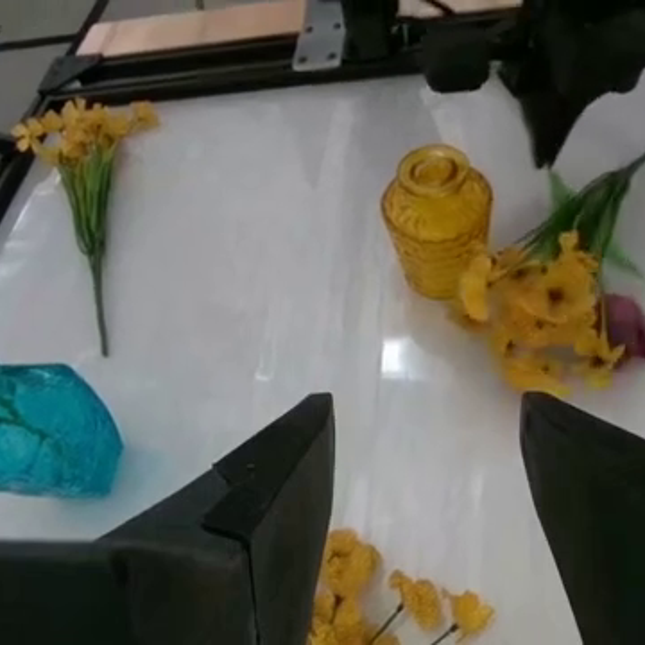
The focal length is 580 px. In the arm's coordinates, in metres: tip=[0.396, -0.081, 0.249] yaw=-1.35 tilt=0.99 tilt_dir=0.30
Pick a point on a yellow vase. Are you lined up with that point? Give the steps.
Yellow vase: pixel (438, 194)
Going straight down, the gripper lands at: (454, 638)
Gap right in the image ≈ 0.010 m (measured in the arm's xy plane; from this camera angle, the point appears left of the landing spot)
Gap up in the image ≈ 0.224 m
Image right, in the arm's axes = (cos(yaw), sin(yaw)) = (cos(-1.35), sin(-1.35)) = (0.219, -0.976)
Image up, in the arm's axes = (-sin(yaw), cos(yaw)) = (0.976, 0.219)
Move = gap right * image right + gap up * image up = 0.010 * (0.219, -0.976) + 0.224 * (0.976, 0.219) = (0.221, 0.039) m
Goal = tip + move = (0.396, -0.081) + (0.221, 0.039) = (0.617, -0.042) m
Length of the move = sqrt(0.221^2 + 0.039^2) = 0.224 m
Lined up (within 0.02 m)? 0.224 >= 0.02, so no
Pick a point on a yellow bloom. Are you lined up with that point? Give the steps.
Yellow bloom: pixel (418, 592)
Going straight down, the gripper lands at: (454, 638)
Gap right in the image ≈ -0.017 m
Gap up in the image ≈ 0.020 m
Image right, in the arm's axes = (cos(yaw), sin(yaw)) = (cos(-1.35), sin(-1.35)) = (0.219, -0.976)
Image up, in the arm's axes = (-sin(yaw), cos(yaw)) = (0.976, 0.219)
Move = gap right * image right + gap up * image up = -0.017 * (0.219, -0.976) + 0.020 * (0.976, 0.219) = (0.016, 0.021) m
Goal = tip + move = (0.396, -0.081) + (0.016, 0.021) = (0.412, -0.060) m
Length of the move = sqrt(0.016^2 + 0.021^2) = 0.026 m
Lined up (within 0.02 m)? 0.026 >= 0.02, so no
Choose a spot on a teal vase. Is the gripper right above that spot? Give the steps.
Teal vase: pixel (29, 441)
Going straight down, the gripper lands at: (454, 638)
Gap right in the image ≈ -0.225 m
Gap up in the image ≈ 0.089 m
Image right, in the arm's axes = (cos(yaw), sin(yaw)) = (cos(-1.35), sin(-1.35)) = (0.219, -0.976)
Image up, in the arm's axes = (-sin(yaw), cos(yaw)) = (0.976, 0.219)
Move = gap right * image right + gap up * image up = -0.225 * (0.219, -0.976) + 0.089 * (0.976, 0.219) = (0.038, 0.239) m
Goal = tip + move = (0.396, -0.081) + (0.038, 0.239) = (0.434, 0.158) m
Length of the move = sqrt(0.038^2 + 0.239^2) = 0.242 m
Lined up (within 0.02 m)? 0.242 >= 0.02, so no
